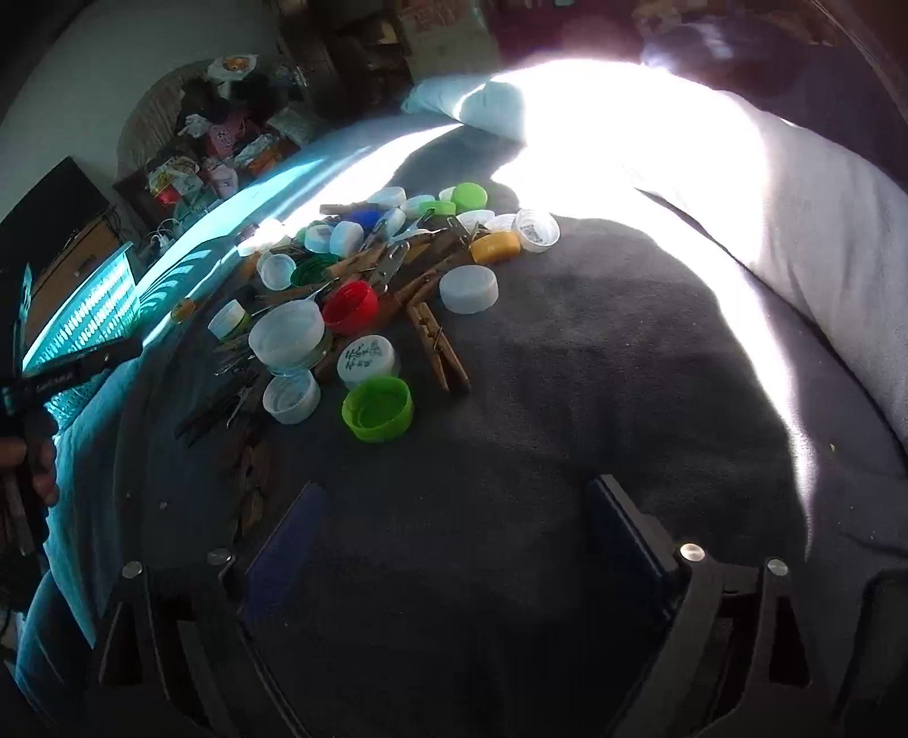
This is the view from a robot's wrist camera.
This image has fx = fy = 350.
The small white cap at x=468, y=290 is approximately 3.1 centimeters in width.
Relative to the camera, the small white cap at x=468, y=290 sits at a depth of 17.7 centimeters.
